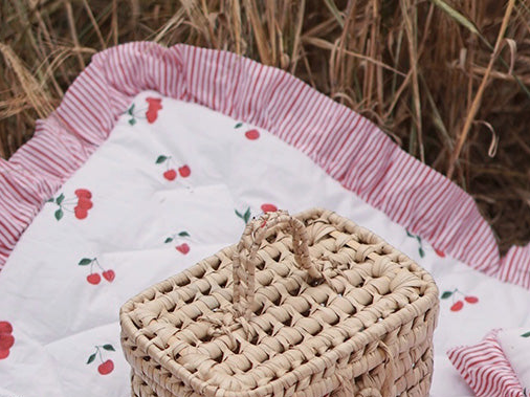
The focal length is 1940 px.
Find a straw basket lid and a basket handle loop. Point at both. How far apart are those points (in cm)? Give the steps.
Straw basket lid: pixel (281, 308), depth ≈ 151.8 cm
Basket handle loop: pixel (254, 245), depth ≈ 148.9 cm
Difference across the image ≈ 5.1 cm
Depth difference = 151.8 − 148.9 = 2.9 cm
Distance = √(difference across the image² + depth difference²) = √(5.1² + 2.9²) = 5.9 cm
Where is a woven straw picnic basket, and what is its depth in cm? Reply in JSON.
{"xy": [281, 368], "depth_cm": 146.1}
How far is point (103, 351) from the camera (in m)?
1.694
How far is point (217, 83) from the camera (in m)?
1.840
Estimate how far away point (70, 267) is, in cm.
172.5
